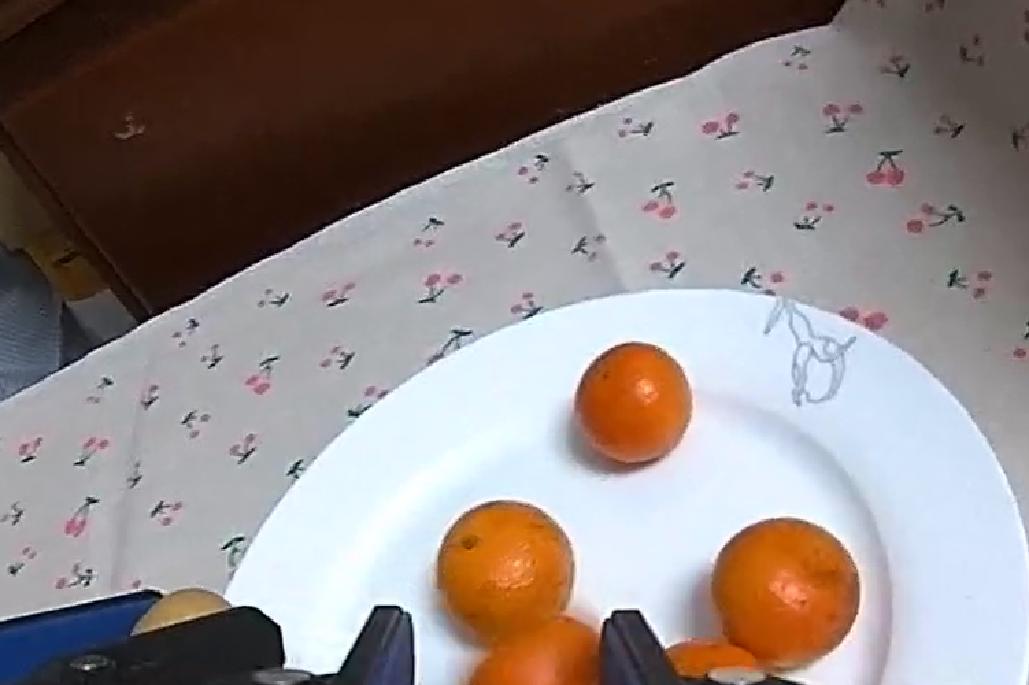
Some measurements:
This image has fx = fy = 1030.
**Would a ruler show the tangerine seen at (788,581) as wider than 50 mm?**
No.

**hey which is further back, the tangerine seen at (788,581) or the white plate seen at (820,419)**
Probably the white plate.

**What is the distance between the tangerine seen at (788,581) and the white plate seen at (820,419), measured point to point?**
That's roughly 60 mm.

